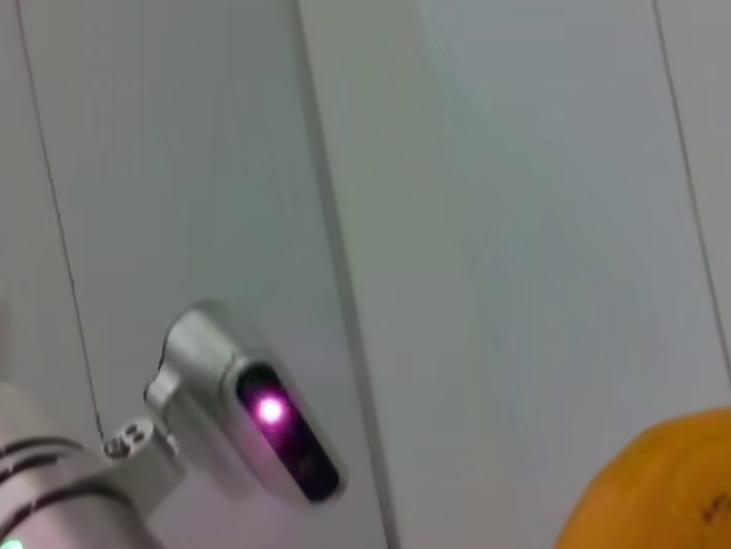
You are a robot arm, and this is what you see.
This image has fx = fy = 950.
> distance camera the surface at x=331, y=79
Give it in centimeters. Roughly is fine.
124cm
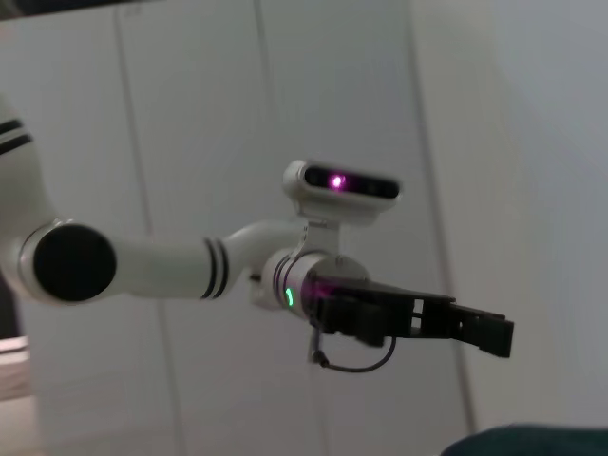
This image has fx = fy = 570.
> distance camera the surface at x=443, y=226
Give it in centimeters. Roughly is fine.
145cm
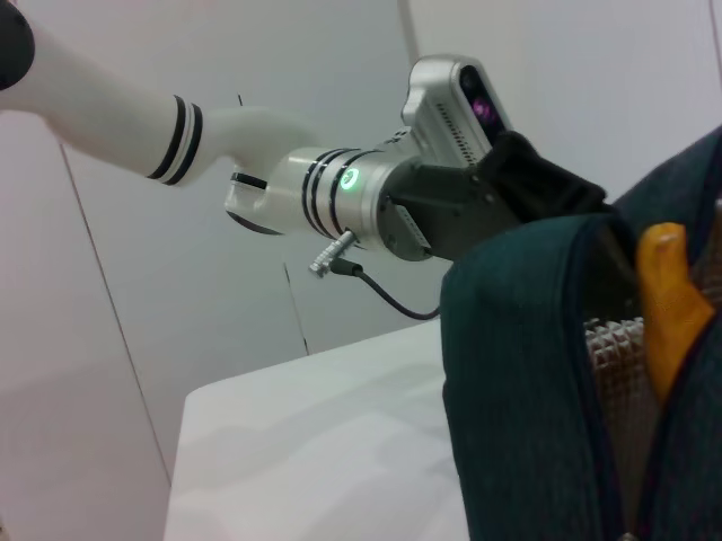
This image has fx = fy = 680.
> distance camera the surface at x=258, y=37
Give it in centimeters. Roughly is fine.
140cm
